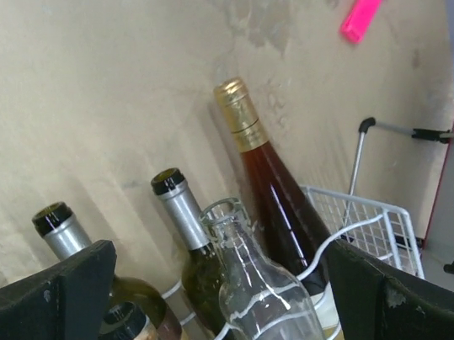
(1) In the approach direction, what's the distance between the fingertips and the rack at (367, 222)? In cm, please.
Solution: 10.5cm.
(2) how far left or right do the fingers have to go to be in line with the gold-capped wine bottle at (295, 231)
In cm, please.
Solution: Right 7.0cm.
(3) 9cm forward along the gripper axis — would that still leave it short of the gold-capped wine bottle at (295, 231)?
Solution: Yep.
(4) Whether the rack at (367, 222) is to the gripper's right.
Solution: Yep.
